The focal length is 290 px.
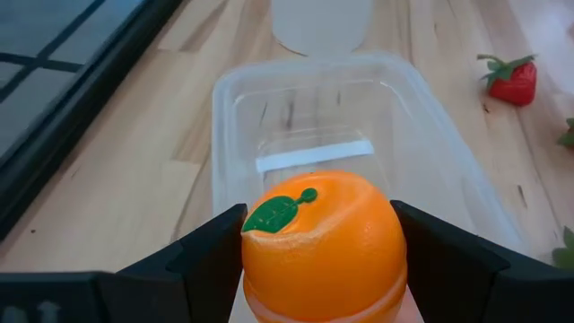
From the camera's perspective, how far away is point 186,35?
279 mm

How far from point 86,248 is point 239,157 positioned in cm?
10.3

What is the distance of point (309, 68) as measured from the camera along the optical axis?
0.175 metres

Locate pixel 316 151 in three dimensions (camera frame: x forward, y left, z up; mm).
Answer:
(204, -18, 9)

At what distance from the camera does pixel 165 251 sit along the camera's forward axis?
2.69 inches

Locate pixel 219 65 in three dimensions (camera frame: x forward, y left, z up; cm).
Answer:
(25.4, 6.2, 8.6)

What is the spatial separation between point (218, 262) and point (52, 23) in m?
2.312

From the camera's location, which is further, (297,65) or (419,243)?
(297,65)

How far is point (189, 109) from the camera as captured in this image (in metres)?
0.226

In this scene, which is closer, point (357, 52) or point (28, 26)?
point (357, 52)

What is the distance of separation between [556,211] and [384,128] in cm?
11.8

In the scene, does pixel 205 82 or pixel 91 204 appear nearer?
pixel 91 204

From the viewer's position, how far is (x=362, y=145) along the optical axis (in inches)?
8.15

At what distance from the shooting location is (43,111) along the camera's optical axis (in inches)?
7.71

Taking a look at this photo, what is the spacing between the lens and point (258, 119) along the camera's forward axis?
220 millimetres

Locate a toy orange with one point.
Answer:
(322,240)

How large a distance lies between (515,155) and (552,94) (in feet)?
0.281

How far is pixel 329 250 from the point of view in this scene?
2.85 inches
